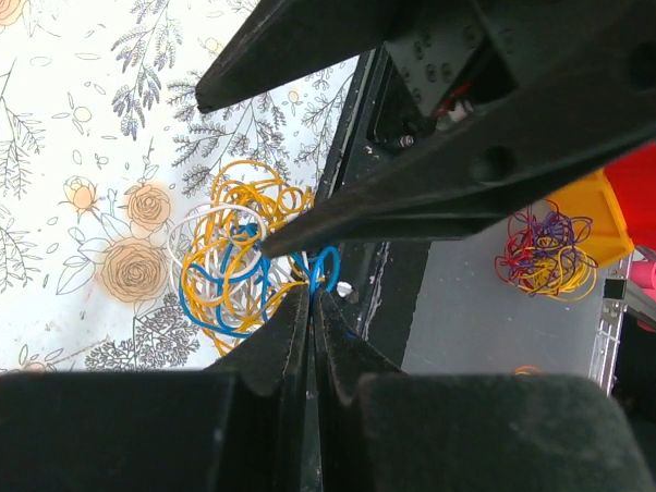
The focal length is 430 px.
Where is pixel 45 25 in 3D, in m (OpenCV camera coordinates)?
(-0.160, -0.125, 0.234)

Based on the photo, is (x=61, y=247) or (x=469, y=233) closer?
(x=469, y=233)

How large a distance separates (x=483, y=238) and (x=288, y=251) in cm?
37.5

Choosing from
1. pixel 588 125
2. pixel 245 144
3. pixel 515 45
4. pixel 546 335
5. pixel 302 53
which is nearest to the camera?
pixel 588 125

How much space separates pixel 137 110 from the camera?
26.3 centimetres

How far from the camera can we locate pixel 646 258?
0.708m

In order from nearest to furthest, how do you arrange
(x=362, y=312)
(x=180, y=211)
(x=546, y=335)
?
(x=180, y=211) → (x=362, y=312) → (x=546, y=335)

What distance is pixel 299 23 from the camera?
0.136m

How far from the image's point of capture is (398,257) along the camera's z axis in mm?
394

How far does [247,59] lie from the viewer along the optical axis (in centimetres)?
14.1

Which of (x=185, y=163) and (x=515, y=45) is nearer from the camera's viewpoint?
(x=515, y=45)

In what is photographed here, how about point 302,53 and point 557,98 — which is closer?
point 557,98

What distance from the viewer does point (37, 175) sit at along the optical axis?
233 millimetres

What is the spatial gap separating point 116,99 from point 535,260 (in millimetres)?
441

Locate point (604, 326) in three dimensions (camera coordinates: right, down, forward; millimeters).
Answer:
(416, 121, 649)

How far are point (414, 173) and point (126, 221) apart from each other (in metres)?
0.209

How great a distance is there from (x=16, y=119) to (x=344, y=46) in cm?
18.9

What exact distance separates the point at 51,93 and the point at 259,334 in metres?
0.225

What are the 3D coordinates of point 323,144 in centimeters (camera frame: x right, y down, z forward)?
(-0.4, -8.2, 34.5)

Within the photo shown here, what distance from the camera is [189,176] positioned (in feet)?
0.927

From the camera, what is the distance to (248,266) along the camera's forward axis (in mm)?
305

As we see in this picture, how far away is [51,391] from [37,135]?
0.256 metres

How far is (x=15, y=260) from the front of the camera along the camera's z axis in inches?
8.95
